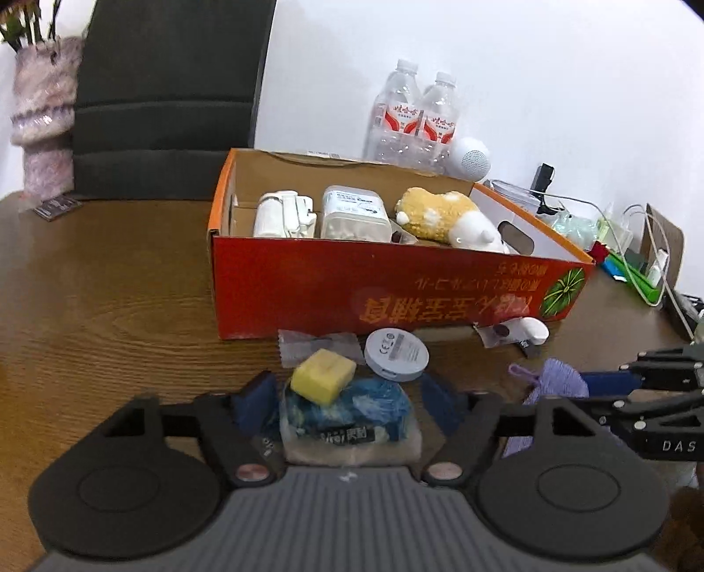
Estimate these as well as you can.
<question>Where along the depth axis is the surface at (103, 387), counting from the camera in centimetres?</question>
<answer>approximately 13.8 cm</answer>
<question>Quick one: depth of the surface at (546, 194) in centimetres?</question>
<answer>approximately 57.6 cm</answer>
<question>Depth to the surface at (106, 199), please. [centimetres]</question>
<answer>approximately 32.8 cm</answer>
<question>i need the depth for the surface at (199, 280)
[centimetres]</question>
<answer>approximately 23.4 cm</answer>
